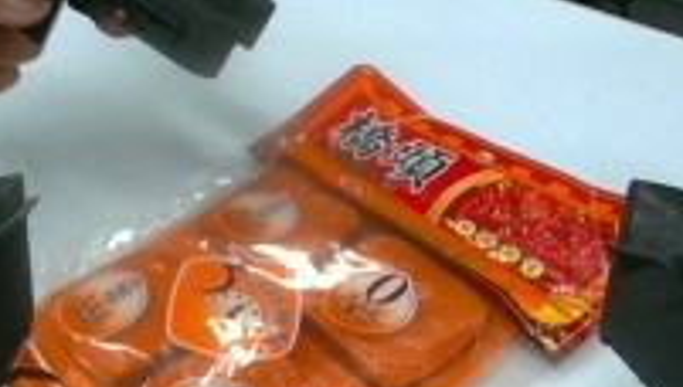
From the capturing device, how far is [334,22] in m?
0.515

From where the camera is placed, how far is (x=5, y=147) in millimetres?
398

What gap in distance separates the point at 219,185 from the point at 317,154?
0.053 m

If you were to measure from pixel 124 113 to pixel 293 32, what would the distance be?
0.139 meters

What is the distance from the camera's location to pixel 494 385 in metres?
0.289

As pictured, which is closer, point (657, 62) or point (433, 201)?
point (433, 201)

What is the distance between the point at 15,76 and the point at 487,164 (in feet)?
0.736

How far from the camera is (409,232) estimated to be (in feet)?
1.076

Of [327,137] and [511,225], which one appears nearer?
[511,225]

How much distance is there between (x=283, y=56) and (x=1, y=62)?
21.2 cm

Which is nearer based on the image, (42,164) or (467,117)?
(42,164)

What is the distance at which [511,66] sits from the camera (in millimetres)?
470

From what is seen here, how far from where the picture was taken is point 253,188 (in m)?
0.348

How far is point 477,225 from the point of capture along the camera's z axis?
339 mm

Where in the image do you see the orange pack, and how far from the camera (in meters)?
[239,375], 0.259 meters

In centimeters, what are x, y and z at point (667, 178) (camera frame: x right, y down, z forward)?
(15.8, -0.8, 38.6)

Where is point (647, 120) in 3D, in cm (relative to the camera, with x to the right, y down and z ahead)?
(16.4, -4.0, 42.6)

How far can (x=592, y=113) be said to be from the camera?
43.0 centimetres
